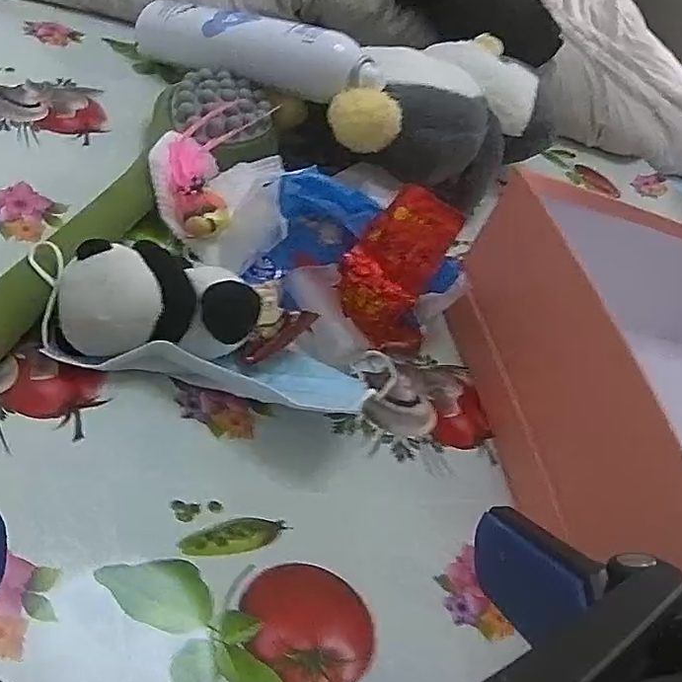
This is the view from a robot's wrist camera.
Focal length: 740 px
- The panda toy — real length?
- Approximately 10.7 centimetres.
- Kindly provide the distance between the orange box seen at (653, 334) and the panda toy seen at (122, 298).
- Approximately 49.7 centimetres.
- Judging by the image, how wide do you think the panda toy is?
- Approximately 5.3 centimetres.
- Figure out whether the orange box or the panda toy is nearer the camera.
- The panda toy.
